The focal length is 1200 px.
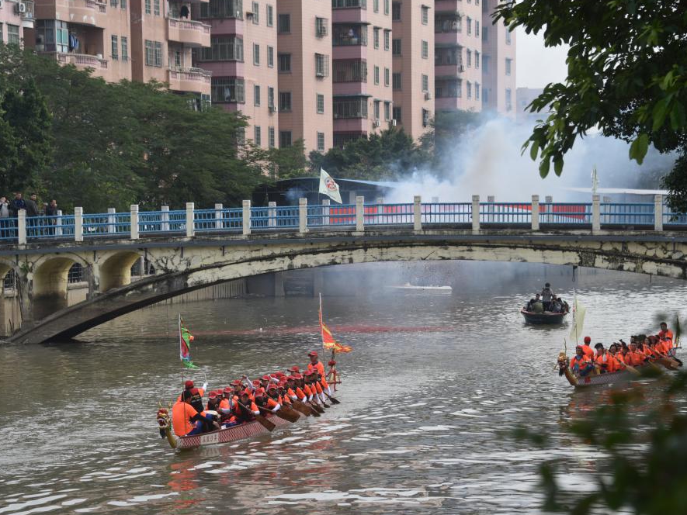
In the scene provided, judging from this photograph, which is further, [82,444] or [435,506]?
[82,444]

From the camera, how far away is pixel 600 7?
17.1 m

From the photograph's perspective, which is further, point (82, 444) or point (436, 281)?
point (436, 281)

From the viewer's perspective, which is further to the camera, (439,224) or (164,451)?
(439,224)

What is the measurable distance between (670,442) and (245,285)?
2529 inches

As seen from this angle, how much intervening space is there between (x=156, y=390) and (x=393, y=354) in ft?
32.5

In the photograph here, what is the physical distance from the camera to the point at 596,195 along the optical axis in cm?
3993

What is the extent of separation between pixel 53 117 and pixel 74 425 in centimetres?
3105

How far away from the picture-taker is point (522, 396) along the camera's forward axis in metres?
32.8

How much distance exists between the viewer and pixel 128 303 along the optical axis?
43676 millimetres

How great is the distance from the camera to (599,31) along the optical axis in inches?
674

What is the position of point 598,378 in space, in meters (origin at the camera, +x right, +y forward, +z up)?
(7.09, 33.54, -3.36)

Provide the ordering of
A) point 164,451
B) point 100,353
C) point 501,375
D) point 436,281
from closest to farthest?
point 164,451 < point 501,375 < point 100,353 < point 436,281

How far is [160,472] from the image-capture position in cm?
2475

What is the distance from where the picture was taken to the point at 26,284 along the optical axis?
4388 cm

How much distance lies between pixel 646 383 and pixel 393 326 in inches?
617

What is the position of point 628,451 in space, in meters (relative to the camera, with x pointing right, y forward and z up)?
(5.86, 24.83, -3.99)

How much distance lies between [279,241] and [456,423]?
14.1m

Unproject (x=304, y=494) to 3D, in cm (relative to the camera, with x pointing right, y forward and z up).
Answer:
(-73, 2255, -445)

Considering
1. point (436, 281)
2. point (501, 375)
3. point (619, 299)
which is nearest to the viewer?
point (501, 375)

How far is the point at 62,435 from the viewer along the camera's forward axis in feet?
94.8

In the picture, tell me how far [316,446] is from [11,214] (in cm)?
2417

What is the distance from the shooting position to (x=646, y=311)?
5446cm
